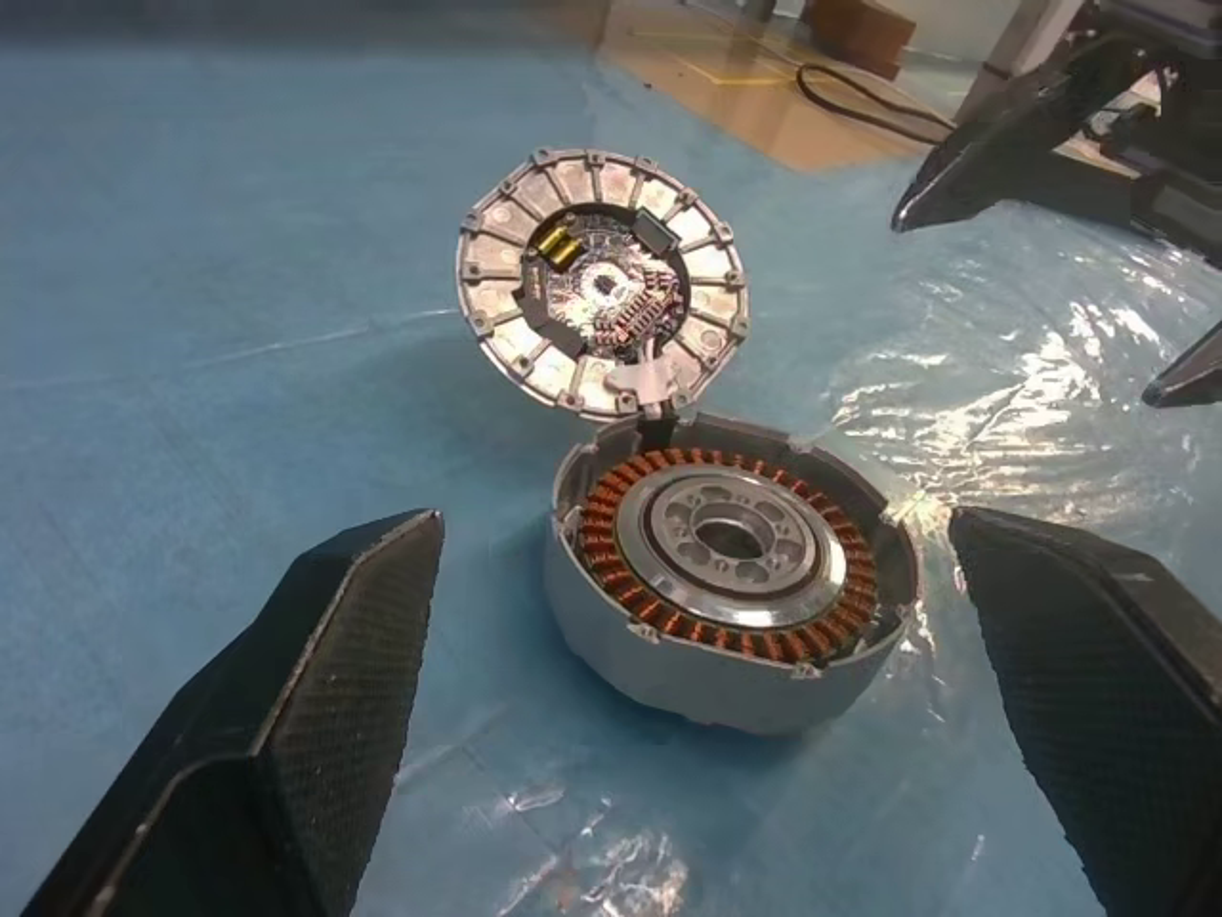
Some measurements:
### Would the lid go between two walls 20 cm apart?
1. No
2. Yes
2.

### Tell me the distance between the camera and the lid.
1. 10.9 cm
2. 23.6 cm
2.

